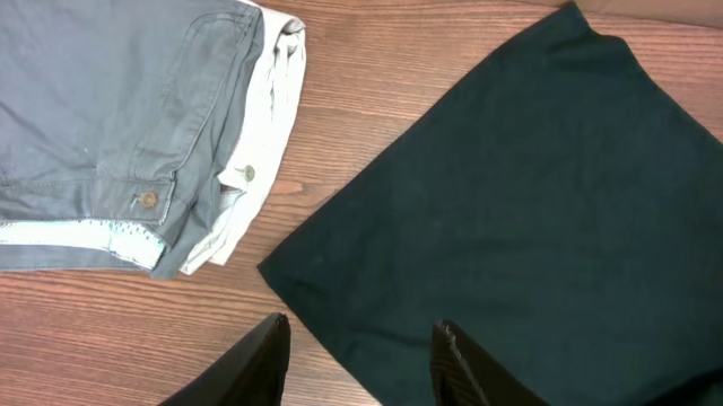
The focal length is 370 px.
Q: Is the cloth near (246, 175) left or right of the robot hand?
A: It's left for the cloth near (246, 175).
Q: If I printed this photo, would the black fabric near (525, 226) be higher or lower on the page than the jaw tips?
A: The black fabric near (525, 226) is higher in the photo.
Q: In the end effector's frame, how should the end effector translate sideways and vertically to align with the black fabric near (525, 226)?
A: You'd move 18.0 centimeters right and 12.7 centimeters down.
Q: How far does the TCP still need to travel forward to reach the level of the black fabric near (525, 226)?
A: Approximately 28.1 centimeters.
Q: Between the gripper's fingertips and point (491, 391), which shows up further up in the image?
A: The gripper's fingertips are further up in the image.
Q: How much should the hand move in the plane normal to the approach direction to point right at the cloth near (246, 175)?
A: It's 11.6 centimeters left and 6.4 centimeters down in the gripper's frame.
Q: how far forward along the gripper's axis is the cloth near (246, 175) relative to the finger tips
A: 27.2 centimeters more.
